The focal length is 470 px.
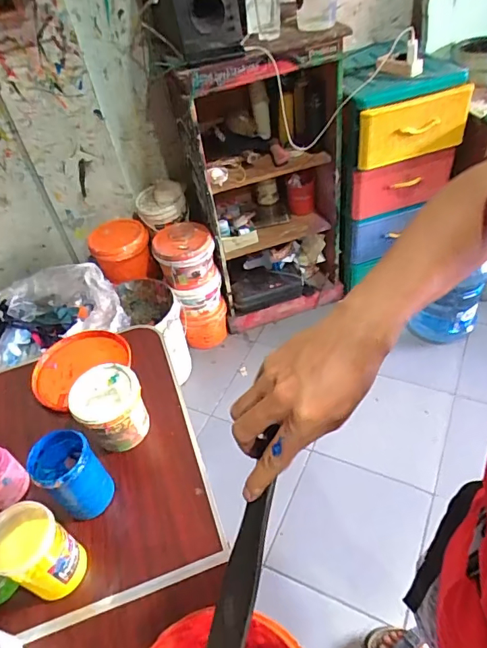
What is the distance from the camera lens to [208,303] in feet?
6.059

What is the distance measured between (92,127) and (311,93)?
0.756 m

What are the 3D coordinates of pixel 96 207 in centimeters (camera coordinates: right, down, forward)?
(-57.7, -45.8, 183.5)

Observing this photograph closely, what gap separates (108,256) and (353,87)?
1027mm

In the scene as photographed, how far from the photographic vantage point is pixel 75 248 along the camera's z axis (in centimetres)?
199.0

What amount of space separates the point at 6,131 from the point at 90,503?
1.337m

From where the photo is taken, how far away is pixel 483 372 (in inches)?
68.66

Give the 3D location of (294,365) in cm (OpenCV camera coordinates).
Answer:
(4.1, 3.3, 37.8)

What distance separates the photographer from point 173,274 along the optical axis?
1.695 meters

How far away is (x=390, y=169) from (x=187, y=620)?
1.477 meters

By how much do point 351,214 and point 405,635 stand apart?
131.6cm

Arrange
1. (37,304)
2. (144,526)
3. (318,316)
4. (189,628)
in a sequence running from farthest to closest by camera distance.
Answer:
(318,316), (37,304), (144,526), (189,628)

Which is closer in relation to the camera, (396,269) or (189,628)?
(396,269)

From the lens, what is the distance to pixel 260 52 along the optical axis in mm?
1308

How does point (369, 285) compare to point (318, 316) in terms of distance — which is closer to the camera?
point (369, 285)

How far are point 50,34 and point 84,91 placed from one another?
0.188 metres

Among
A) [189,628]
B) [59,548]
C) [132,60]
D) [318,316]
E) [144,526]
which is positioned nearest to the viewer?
[189,628]

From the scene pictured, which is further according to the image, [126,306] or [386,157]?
[126,306]

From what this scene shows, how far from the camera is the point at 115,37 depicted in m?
1.511

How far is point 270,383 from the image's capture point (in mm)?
377

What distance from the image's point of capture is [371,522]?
1443 mm

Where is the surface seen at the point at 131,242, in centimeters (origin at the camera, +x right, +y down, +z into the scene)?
(-41.2, -30.0, 172.9)

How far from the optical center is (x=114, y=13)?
142.5 cm
